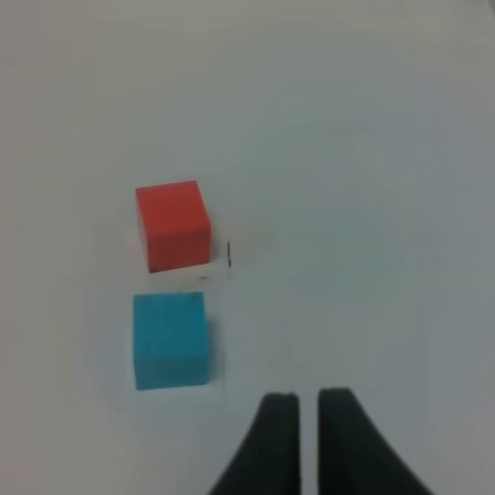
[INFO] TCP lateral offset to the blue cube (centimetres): left 6
